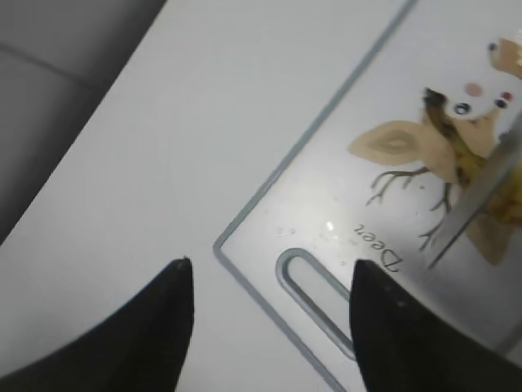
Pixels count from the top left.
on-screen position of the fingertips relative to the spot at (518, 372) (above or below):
Above.
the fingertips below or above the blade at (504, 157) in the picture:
Below.
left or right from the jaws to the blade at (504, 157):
Right.
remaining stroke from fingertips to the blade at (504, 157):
19 cm.
